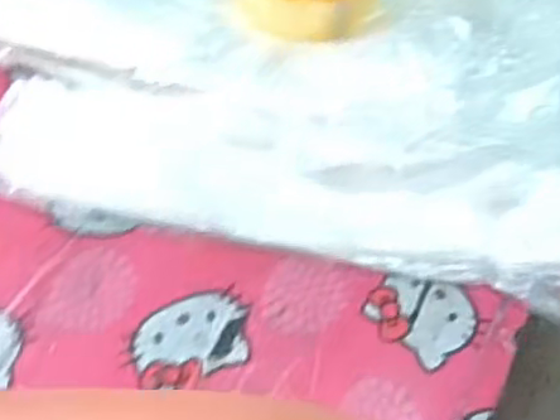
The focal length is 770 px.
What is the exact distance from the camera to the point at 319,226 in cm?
60.1

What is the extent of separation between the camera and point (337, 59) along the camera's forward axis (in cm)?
65.8

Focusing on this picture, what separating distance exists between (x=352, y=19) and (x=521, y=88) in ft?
0.552

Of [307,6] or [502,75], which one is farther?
[307,6]

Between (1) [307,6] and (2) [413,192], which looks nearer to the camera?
(2) [413,192]

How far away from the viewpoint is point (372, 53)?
2.140ft

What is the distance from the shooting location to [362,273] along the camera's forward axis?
0.592 m

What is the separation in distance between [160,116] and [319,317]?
221 mm

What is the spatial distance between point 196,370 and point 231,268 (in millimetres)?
82

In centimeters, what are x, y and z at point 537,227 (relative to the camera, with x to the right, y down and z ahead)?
(19.5, 1.4, 57.0)

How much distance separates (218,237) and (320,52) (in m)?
0.189

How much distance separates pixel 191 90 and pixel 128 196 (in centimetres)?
10.9

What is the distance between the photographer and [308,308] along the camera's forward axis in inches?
22.87

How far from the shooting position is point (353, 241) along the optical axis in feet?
1.958

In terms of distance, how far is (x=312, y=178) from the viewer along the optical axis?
61.0 centimetres

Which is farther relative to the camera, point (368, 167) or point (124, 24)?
point (124, 24)

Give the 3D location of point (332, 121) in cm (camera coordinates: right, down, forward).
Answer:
(4.3, -7.2, 62.8)

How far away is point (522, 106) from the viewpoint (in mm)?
595

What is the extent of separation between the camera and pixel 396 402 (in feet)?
1.777

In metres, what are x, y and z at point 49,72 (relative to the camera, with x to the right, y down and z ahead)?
(-0.203, -0.122, 0.696)

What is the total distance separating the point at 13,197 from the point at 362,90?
294 mm
